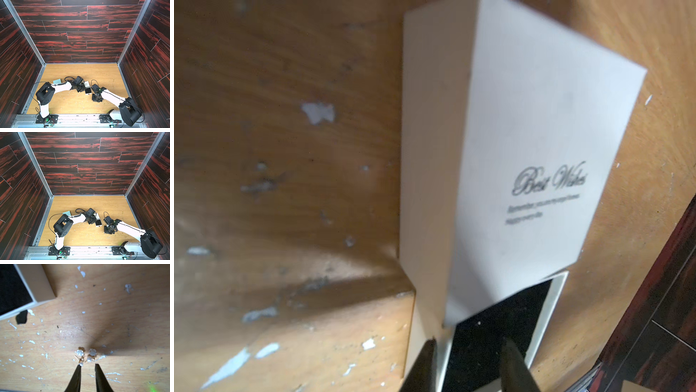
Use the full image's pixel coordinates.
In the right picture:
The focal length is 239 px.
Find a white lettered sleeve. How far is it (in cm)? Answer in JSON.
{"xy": [539, 147], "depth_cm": 6.7}
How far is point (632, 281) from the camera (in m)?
0.391
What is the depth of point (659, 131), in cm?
20.5
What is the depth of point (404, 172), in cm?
8.2
